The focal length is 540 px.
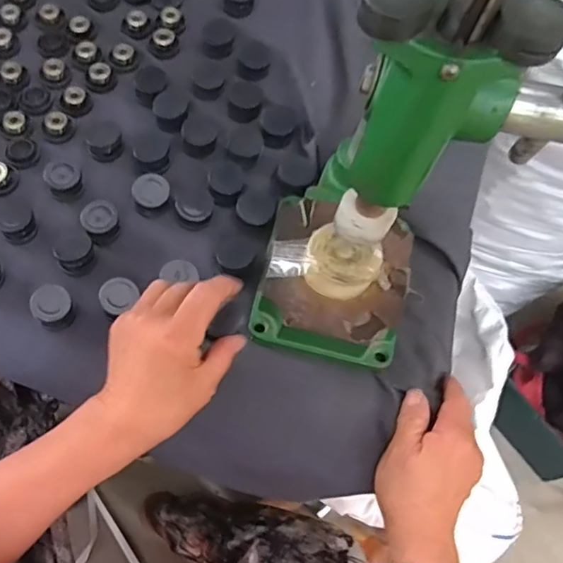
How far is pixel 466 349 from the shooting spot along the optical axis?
0.805 meters

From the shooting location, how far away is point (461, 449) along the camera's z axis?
0.397 metres

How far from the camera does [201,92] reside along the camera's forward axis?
1.898 ft

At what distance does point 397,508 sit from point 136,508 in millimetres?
536

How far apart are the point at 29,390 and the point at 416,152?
1.155 feet

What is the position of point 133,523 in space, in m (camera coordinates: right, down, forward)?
(-0.230, 0.379, 0.773)

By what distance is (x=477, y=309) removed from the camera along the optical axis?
31.75 inches

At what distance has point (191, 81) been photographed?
1.914 feet

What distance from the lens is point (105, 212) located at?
1.547ft

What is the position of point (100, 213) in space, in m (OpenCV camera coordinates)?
(-0.159, -0.058, 0.471)

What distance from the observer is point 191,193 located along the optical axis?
1.720ft

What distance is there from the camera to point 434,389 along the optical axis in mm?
459

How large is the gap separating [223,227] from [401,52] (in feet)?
0.770

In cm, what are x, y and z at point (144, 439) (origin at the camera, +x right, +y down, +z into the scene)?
(-9.2, 10.6, 34.5)

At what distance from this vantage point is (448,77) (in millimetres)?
301

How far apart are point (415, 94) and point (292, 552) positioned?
0.341 m

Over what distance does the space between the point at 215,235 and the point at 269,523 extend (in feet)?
0.895
